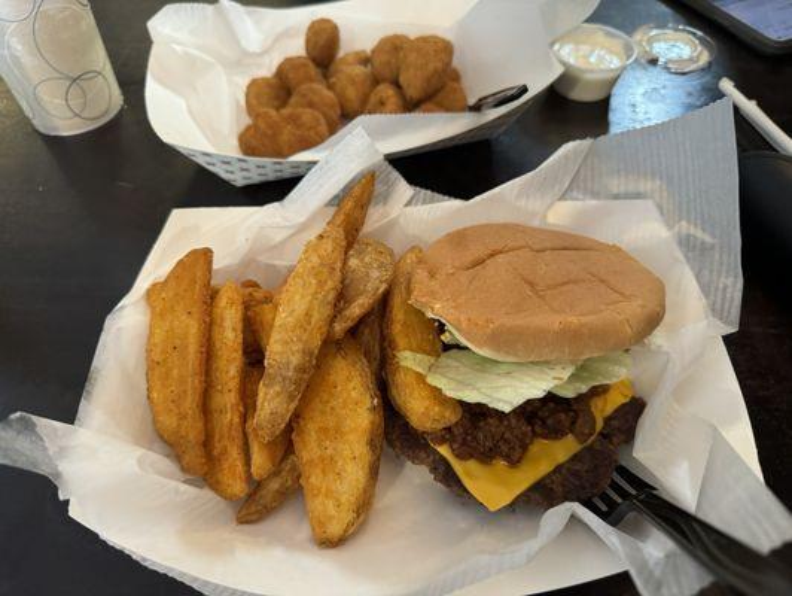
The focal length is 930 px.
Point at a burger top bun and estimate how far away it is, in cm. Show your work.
Location: (536, 292)
Endpoints: (414, 277), (664, 307)
Size in pixels = √((664 - 414)² + (307 - 277)²) = 252 px
Actual size ≈ 10.7 cm
Depth = focal length · actual size / size in pixels = 930 · 10.7 / 252 = 39.5 cm
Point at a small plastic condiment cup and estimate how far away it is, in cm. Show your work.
Location: (587, 75)
Endpoints: (566, 96), (617, 30)
Size in pixels = √((617 - 566)² + (96 - 30)²) = 83 px
Actual size ≈ 5.7 cm
Depth = focal length · actual size / size in pixels = 930 · 5.7 / 83 = 63.9 cm
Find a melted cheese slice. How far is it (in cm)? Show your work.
Location: (533, 461)
Endpoints: (469, 490), (631, 395)
Size in pixels = √((631 - 469)² + (490 - 395)²) = 188 px
Actual size ≈ 8.0 cm
Depth = focal length · actual size / size in pixels = 930 · 8.0 / 188 = 39.6 cm
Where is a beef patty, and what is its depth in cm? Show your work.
Location: (556, 482)
Endpoints: (389, 443), (615, 461)
Size in pixels = √((615 - 389)² + (461 - 443)²) = 227 px
Actual size ≈ 9.7 cm
Depth = focal length · actual size / size in pixels = 930 · 9.7 / 227 = 39.7 cm
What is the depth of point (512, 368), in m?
0.393
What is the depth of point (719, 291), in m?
0.440
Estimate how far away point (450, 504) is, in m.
0.417
